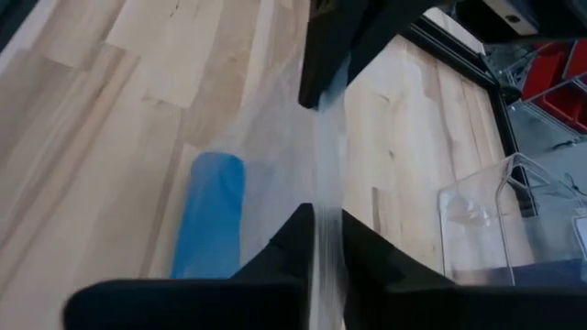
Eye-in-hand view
* **the blue cloth at (208,241) left-right offset from the fingertips (centimetres):** 8.1 to the left
* **the blue cloth at (208,241) distance from lens (centimetres):** 24.0
* **Up/down (gripper camera) from the tool axis to the blue cloth at (208,241):** down
